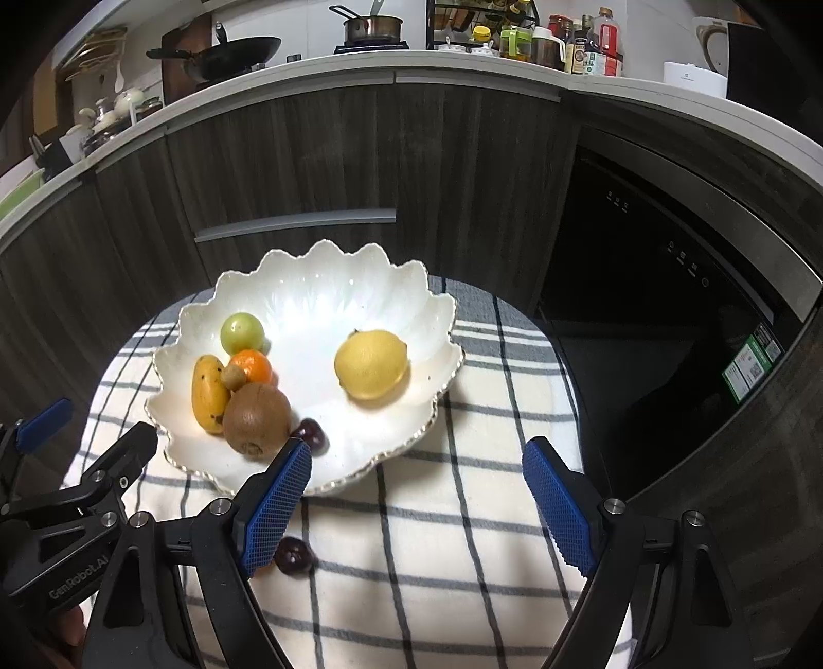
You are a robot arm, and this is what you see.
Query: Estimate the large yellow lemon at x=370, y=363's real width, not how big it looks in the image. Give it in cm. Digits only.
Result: 6.0
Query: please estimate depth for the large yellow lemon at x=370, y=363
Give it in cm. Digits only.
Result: 24.0
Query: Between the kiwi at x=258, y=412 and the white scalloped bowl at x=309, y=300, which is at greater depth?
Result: white scalloped bowl
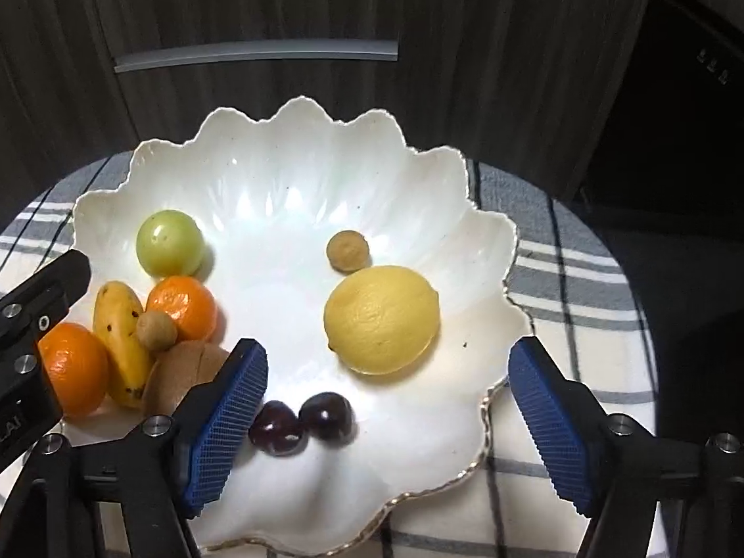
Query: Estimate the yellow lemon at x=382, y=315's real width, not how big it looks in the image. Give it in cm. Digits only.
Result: 5.8
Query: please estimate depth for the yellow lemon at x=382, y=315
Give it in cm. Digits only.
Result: 18.9
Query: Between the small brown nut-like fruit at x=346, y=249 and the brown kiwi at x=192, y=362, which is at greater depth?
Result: small brown nut-like fruit
